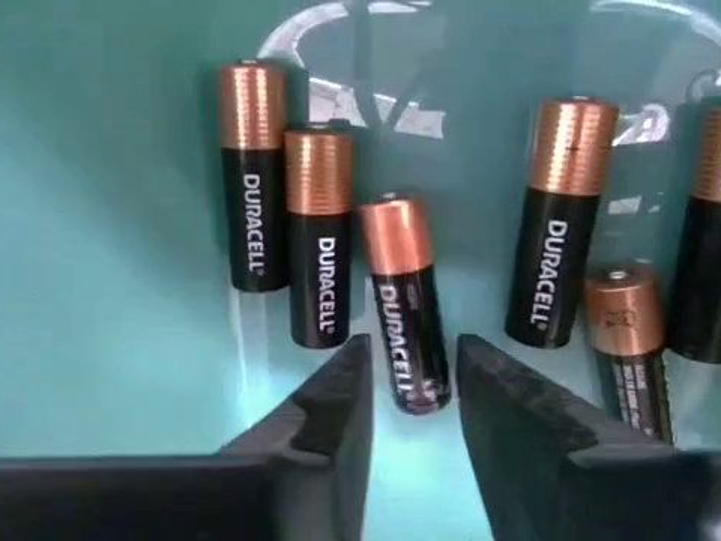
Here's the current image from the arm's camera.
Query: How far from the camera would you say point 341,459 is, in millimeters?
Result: 63
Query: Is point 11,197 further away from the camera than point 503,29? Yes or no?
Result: yes
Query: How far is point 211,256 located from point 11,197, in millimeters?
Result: 61
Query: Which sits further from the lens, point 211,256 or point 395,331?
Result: point 211,256
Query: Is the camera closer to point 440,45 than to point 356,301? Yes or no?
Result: yes
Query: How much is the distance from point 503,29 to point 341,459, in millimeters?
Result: 83
